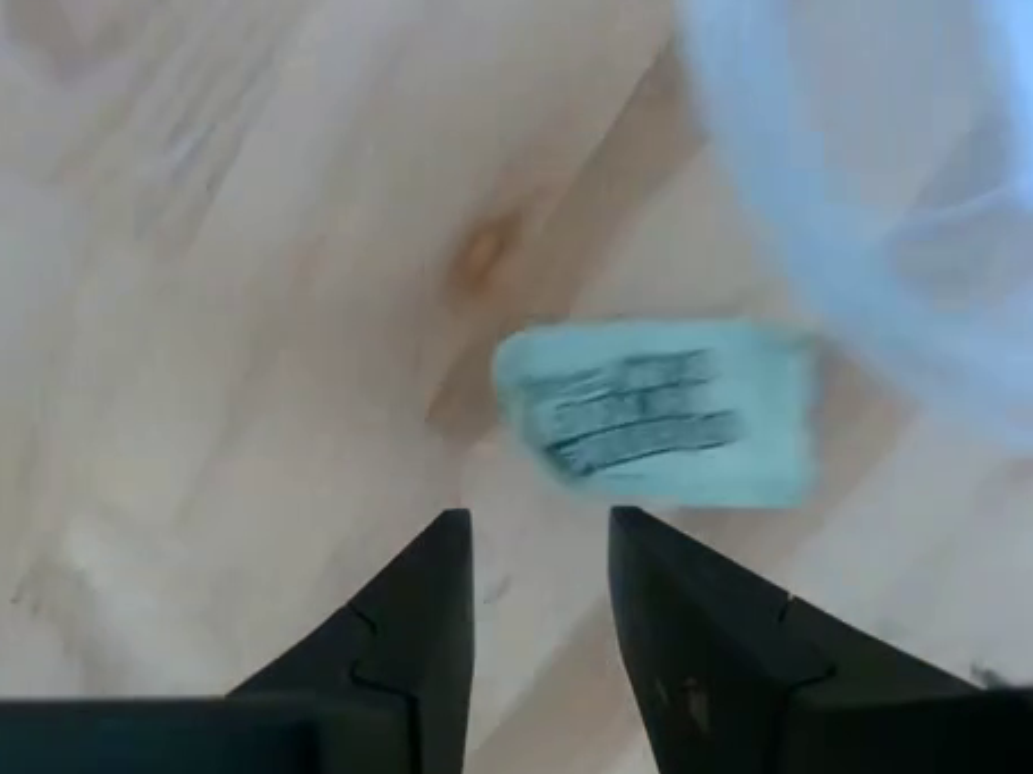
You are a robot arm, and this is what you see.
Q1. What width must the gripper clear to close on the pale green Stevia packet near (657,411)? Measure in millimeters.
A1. 31

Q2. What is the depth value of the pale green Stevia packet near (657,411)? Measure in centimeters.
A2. 12.1

